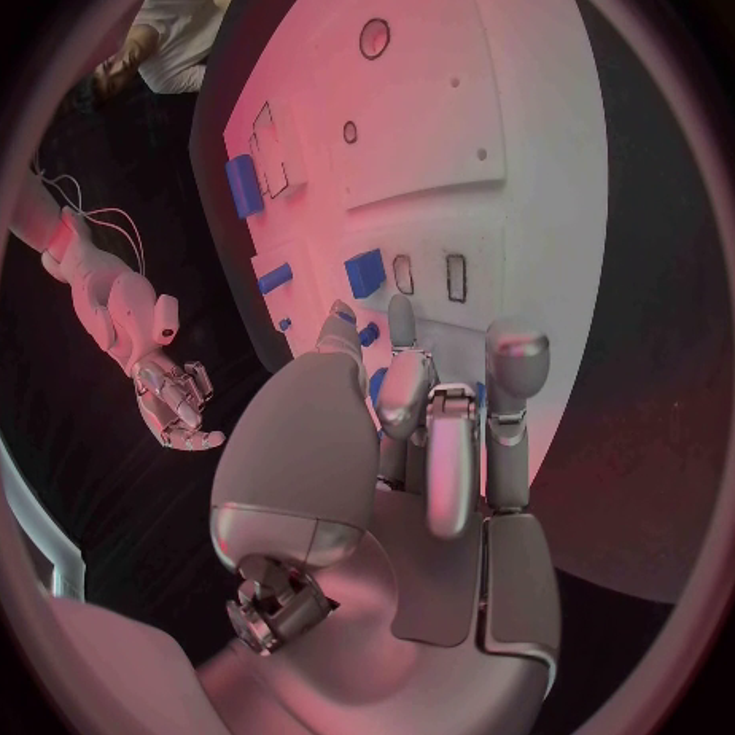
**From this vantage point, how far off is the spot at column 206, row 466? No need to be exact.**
Depth: 833 mm.

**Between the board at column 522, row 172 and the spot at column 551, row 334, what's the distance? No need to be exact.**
Roughly 69 mm.

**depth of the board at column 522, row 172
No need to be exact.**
Roughly 69 mm.

